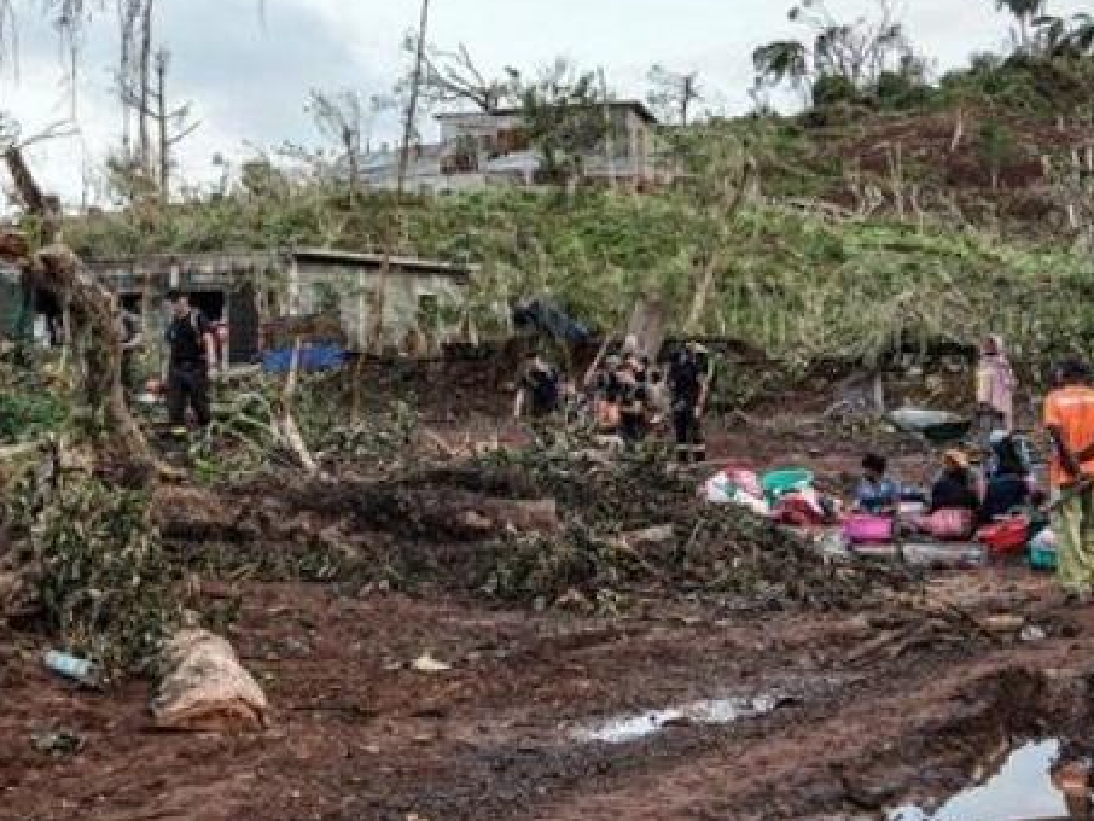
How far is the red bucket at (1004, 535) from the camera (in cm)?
1102.3
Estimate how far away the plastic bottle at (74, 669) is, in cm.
686.3
